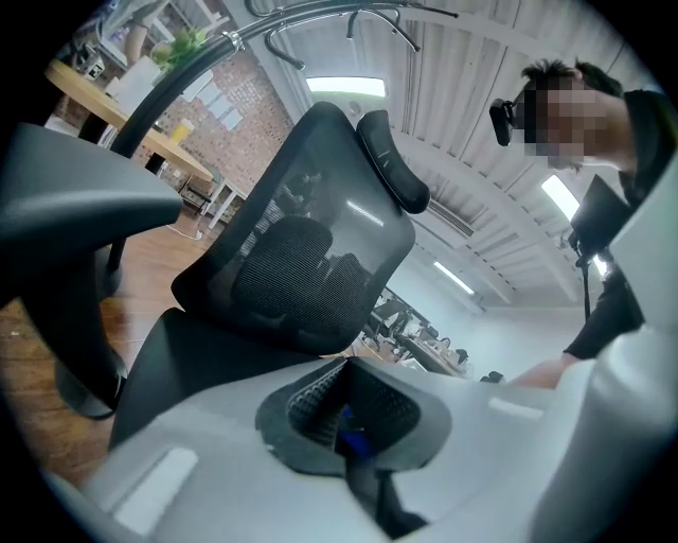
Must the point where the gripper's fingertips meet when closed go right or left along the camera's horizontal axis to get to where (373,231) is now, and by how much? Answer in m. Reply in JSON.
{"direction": "right", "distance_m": 0.076}

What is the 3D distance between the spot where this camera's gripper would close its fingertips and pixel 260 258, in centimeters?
23.3

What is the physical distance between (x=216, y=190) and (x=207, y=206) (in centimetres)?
30.8

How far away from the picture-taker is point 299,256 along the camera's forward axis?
12.21 inches

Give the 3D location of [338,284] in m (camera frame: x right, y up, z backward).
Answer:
(-0.010, -0.028, -0.388)

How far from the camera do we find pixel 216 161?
1.809m

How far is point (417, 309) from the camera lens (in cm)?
390.9

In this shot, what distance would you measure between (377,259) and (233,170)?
10.070 feet

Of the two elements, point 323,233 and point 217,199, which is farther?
point 217,199

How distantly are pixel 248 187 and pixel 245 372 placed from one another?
330.0cm

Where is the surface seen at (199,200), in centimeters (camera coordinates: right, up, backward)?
(-230.4, 117.0, -193.9)

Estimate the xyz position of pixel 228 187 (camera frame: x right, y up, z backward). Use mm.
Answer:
(-2002, 1513, -2253)

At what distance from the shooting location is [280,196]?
0.845 ft

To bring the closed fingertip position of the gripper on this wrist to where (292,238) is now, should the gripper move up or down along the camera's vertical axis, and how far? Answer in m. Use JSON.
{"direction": "up", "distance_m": 0.121}

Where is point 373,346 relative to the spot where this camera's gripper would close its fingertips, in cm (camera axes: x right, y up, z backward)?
(54.3, -125.4, -258.3)

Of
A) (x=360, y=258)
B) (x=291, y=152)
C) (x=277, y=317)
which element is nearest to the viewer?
(x=291, y=152)

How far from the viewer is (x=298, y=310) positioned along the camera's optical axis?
352 mm

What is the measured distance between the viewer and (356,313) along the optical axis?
1.467 ft

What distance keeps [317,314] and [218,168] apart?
9.920 ft

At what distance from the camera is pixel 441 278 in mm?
3704

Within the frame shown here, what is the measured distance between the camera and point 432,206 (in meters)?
2.342

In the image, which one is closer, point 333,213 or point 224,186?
point 333,213

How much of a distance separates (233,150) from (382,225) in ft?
9.869

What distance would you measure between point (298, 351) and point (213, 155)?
3030 millimetres

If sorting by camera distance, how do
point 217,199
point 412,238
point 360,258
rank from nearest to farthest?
point 360,258 < point 412,238 < point 217,199

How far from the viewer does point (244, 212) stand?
0.228m
